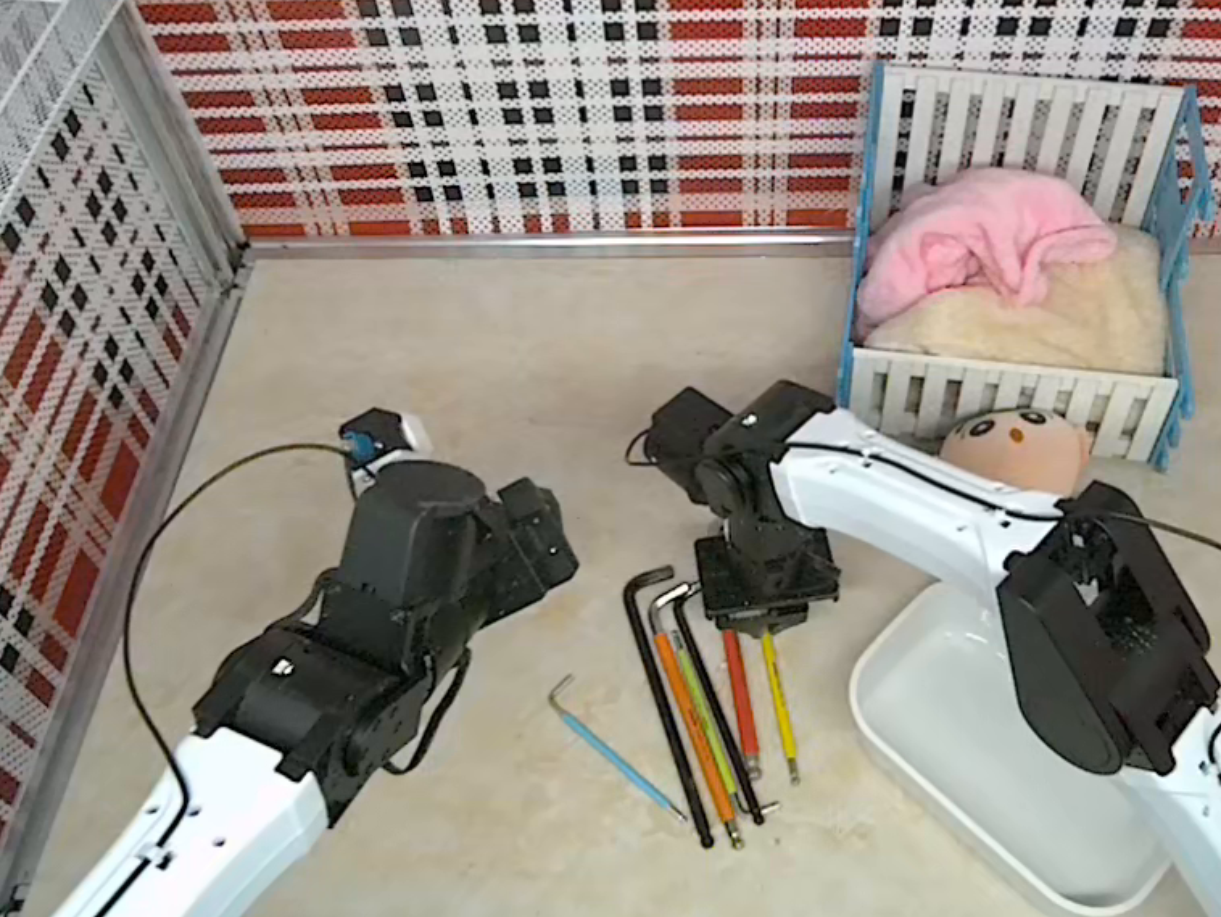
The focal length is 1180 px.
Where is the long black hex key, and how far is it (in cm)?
(630, 593), 97.1 cm
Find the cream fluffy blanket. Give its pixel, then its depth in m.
(1105, 308), 1.063 m
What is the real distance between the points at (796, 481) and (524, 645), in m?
0.366
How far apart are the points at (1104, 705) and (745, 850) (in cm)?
36.5
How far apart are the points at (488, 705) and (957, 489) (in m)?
0.461
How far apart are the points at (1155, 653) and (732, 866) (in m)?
0.384
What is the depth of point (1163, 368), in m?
1.040
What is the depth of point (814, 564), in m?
0.888
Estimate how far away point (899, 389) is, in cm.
103.0
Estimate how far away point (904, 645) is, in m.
0.903
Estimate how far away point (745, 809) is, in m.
0.861
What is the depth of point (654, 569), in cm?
99.3
